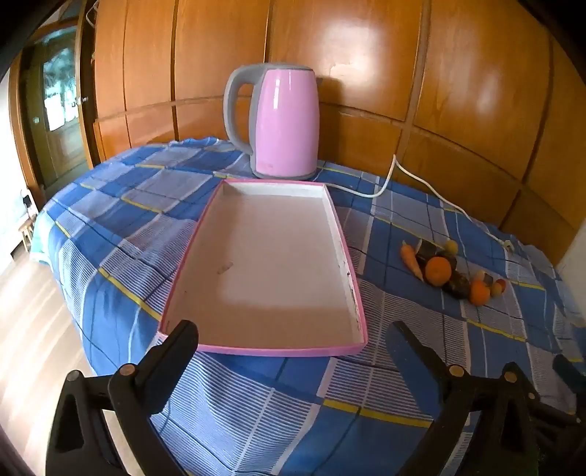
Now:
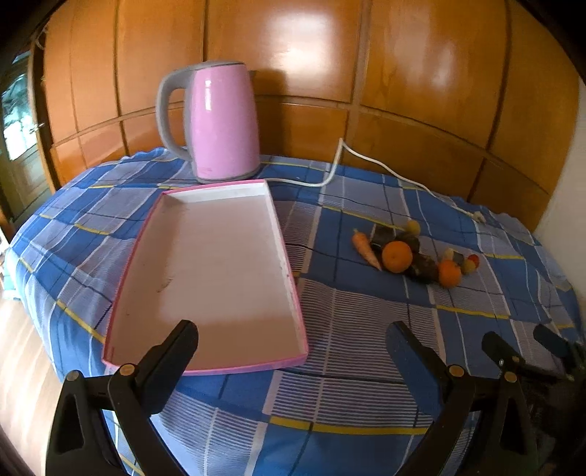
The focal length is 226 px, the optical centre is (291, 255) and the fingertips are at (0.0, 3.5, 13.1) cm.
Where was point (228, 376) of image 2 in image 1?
[287, 359]
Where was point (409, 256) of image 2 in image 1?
[449, 272]
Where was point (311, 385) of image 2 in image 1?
[361, 373]
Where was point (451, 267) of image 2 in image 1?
[481, 287]
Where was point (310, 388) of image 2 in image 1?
[360, 376]
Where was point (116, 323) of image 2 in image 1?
[174, 299]
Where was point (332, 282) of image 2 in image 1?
[382, 286]
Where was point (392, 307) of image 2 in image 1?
[431, 315]
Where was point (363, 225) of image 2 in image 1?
[409, 238]
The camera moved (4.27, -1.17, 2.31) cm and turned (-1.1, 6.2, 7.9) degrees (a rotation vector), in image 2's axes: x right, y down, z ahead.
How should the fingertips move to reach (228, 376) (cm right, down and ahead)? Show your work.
In image 1: (287, 359)
Lens distortion: too large to triangulate
Depth by eye ≈ 16.9 cm
Right of the camera ≈ -5.4 cm
Down from the camera ≈ 10.5 cm
From the fingertips = (right, down, depth) - fingertips = (-5.4, 10.5, 16.9) - (0.0, 3.5, 13.1) = (-5.4, 7.0, 3.8) cm
Would the fingertips close on that exact spot? no
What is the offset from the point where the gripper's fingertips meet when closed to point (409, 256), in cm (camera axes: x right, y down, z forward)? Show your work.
In image 1: (449, 272)
Lens distortion: too large to triangulate
Depth by eye ≈ 26.2 cm
Right of the camera ≈ 15.3 cm
Down from the camera ≈ 0.1 cm
From the fingertips = (right, down, depth) - fingertips = (15.3, 0.1, 26.2) - (0.0, 3.5, 13.1) = (15.3, -3.4, 13.1) cm
Would the fingertips close on that exact spot? no
